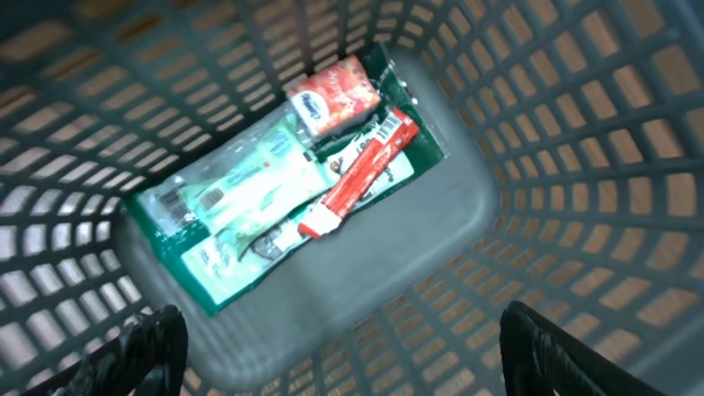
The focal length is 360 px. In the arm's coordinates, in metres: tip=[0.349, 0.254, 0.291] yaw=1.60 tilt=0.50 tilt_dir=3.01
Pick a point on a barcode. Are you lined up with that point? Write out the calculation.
Barcode: at (169, 199)
Going straight down, the gripper lands at: (328, 241)
Offset right in the picture ~ -0.153 m
Offset up in the picture ~ 0.040 m
Picture right, in the arm's axes = (cos(yaw), sin(yaw)) = (cos(1.60), sin(1.60)) = (-0.029, 1.000)
Picture up, in the arm's axes = (-sin(yaw), cos(yaw)) = (-1.000, -0.029)
Move = offset right * picture right + offset up * picture up = -0.153 * (-0.029, 1.000) + 0.040 * (-1.000, -0.029) = (-0.036, -0.154) m
Goal = tip + move = (0.349, 0.254) + (-0.036, -0.154) = (0.313, 0.100) m
Distance to move = sqrt((-0.036)**2 + (-0.154)**2) = 0.158 m
Lined up (within 0.02 m)? 0.158 >= 0.02, so no
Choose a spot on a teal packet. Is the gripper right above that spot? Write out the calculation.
Teal packet: at (218, 259)
Going straight down, the gripper lands at: (328, 241)
Offset right in the picture ~ -0.108 m
Offset up in the picture ~ -0.017 m
Picture right, in the arm's axes = (cos(yaw), sin(yaw)) = (cos(1.60), sin(1.60)) = (-0.029, 1.000)
Picture up, in the arm's axes = (-sin(yaw), cos(yaw)) = (-1.000, -0.029)
Move = offset right * picture right + offset up * picture up = -0.108 * (-0.029, 1.000) + (-0.017) * (-1.000, -0.029) = (0.020, -0.108) m
Goal = tip + move = (0.349, 0.254) + (0.020, -0.108) = (0.369, 0.146) m
Distance to move = sqrt(0.020**2 + (-0.108)**2) = 0.110 m
Lined up (within 0.02 m)? 0.110 >= 0.02, so no
